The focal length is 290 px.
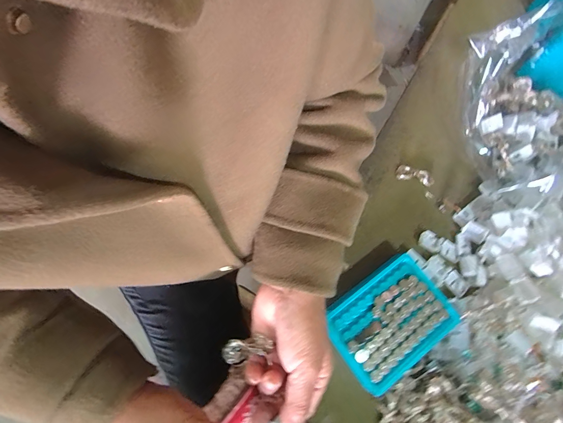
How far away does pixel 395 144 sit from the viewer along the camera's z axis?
16.70 inches

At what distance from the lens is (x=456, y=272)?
364 millimetres

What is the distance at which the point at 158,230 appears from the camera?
21.5 cm

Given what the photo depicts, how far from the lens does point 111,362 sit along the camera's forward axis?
0.243 meters

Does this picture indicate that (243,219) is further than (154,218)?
Yes

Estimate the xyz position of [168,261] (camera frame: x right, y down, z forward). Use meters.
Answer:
(-0.088, 0.039, 0.229)

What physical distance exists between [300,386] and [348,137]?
0.689 feet

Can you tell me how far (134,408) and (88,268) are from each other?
0.378 ft

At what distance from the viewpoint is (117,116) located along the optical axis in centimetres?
14.2

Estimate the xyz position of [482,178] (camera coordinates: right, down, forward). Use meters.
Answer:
(0.274, -0.045, 0.398)

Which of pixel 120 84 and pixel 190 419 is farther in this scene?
pixel 190 419

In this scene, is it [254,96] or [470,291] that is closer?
[254,96]

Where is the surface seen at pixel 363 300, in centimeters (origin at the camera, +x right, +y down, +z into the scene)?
(9.3, 10.2, 33.5)

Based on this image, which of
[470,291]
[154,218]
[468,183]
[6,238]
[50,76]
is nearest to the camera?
[50,76]

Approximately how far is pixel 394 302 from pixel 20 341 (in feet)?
1.139

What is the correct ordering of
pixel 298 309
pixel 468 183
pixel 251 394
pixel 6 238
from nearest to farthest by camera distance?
pixel 6 238 → pixel 298 309 → pixel 251 394 → pixel 468 183

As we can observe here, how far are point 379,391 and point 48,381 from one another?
297 millimetres

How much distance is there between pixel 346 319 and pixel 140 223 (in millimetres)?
240

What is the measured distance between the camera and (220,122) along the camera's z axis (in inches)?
7.48

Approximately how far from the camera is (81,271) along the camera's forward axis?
19.4cm

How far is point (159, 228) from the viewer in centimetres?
21.5

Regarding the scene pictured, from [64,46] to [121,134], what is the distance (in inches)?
1.72

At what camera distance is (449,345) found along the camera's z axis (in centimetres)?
33.7
